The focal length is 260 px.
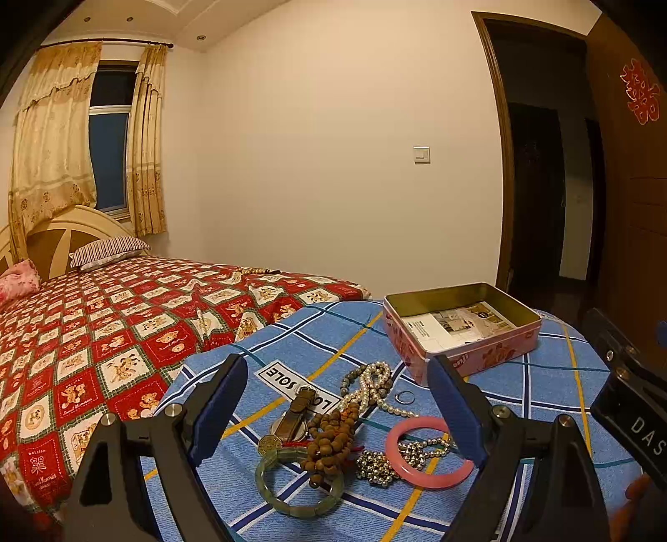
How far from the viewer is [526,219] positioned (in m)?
2.165

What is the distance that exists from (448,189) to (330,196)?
27.59 inches

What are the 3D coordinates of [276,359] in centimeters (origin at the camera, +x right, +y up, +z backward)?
(-7.2, -8.6, -29.4)

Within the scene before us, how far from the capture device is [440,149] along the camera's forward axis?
3.706ft

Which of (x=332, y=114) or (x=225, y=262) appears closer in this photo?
(x=332, y=114)

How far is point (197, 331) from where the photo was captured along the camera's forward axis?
37.3 centimetres

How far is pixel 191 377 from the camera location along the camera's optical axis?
23.8 centimetres

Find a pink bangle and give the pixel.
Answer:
(430, 452)

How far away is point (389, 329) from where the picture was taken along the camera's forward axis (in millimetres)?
344

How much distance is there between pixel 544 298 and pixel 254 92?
3.246 metres

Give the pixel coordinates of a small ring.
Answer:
[404,397]

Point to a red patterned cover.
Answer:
(104,325)

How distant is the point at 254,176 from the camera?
1.718m

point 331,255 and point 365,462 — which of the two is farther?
point 331,255

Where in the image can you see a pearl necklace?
[373,386]

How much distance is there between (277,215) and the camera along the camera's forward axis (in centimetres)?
172.6

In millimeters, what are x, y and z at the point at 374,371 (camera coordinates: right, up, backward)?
(42, -94, -275)

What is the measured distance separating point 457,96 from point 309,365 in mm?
1457

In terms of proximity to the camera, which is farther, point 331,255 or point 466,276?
point 331,255

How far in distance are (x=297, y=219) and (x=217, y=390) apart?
1.674 m

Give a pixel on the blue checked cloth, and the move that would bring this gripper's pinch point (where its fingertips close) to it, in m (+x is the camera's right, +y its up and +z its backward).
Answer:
(542, 375), offset (0.253, -0.073, -0.094)

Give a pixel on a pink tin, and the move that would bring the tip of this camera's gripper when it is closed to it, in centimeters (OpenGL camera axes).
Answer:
[461,329], offset (18.8, -2.9, -22.0)

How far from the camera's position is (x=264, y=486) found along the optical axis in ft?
0.440
